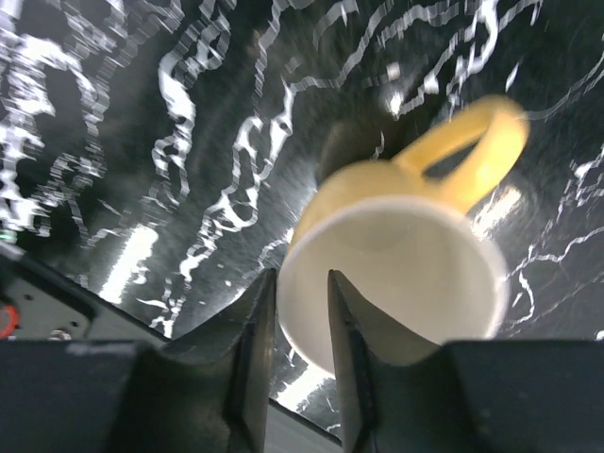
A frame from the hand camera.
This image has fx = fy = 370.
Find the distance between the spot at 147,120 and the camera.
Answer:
0.221 metres
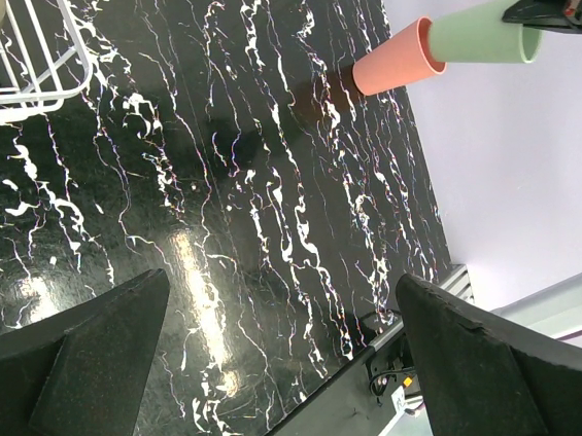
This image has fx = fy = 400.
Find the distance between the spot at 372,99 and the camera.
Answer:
0.708 metres
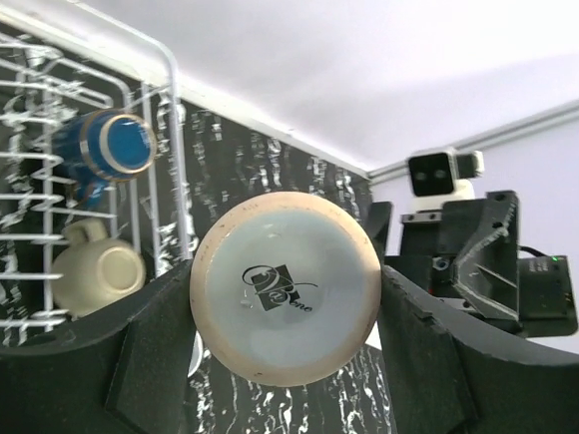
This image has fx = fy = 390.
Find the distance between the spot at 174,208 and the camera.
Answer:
0.485 metres
